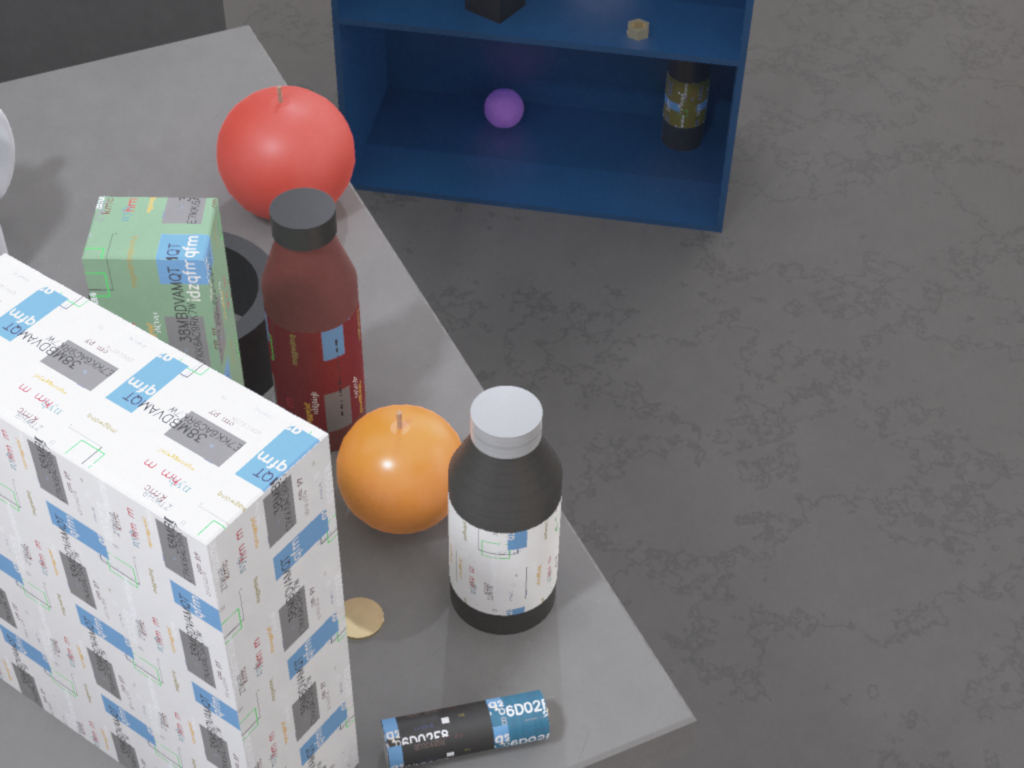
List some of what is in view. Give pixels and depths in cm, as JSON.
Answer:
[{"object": "bottle", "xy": [313, 315], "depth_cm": 75.6}, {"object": "coin", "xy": [362, 618], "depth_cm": 74.8}]

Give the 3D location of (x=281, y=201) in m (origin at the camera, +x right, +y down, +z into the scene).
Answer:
(-0.105, -0.083, 0.742)

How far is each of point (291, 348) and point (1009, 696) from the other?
1158 mm

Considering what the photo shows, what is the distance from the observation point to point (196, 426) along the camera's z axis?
0.551 metres

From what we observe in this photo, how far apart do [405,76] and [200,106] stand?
4.612 feet

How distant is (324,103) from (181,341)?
0.298 m

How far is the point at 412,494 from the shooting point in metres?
0.749

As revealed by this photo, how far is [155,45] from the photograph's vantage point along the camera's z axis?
1.195 metres

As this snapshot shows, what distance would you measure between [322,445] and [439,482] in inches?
8.15

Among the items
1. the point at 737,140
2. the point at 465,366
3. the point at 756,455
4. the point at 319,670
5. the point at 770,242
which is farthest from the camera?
the point at 737,140

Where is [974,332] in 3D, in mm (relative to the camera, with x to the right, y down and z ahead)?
(591, -66, 2079)

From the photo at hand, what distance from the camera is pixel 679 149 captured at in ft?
7.622

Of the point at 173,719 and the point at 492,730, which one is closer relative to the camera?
the point at 173,719

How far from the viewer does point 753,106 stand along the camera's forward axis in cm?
241.9

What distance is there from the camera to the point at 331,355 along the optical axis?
77.7 cm

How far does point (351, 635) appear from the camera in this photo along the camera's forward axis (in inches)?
29.17

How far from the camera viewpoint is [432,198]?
7.391 ft

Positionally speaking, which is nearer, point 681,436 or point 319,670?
point 319,670
